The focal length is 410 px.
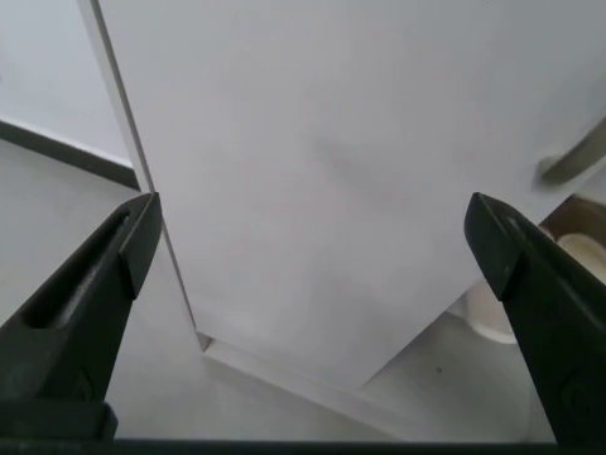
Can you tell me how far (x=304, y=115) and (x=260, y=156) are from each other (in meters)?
0.05

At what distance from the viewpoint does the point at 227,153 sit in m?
0.29

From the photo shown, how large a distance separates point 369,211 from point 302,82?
106 millimetres

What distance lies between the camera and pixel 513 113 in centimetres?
20.4

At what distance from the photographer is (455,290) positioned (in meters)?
0.33

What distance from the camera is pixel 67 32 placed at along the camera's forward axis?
657 millimetres

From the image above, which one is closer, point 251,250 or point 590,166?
point 590,166

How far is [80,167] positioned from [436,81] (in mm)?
952

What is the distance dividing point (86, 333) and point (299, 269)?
0.32 meters

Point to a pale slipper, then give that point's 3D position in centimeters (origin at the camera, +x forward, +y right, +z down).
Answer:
[596, 258], at (53.1, 37.0, 3.9)

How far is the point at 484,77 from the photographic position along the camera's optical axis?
195mm

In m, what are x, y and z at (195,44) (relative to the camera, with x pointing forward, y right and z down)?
(0.228, -0.061, -0.102)

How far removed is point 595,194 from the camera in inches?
12.24

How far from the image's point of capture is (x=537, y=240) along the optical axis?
0.338 feet

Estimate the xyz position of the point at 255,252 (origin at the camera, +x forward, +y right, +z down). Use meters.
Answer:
(0.394, -0.046, 0.024)

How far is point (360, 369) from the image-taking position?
1.852 feet

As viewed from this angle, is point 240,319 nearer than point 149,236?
No

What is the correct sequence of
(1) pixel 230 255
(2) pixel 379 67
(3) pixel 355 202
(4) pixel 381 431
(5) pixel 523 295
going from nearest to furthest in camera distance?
1. (5) pixel 523 295
2. (2) pixel 379 67
3. (3) pixel 355 202
4. (1) pixel 230 255
5. (4) pixel 381 431
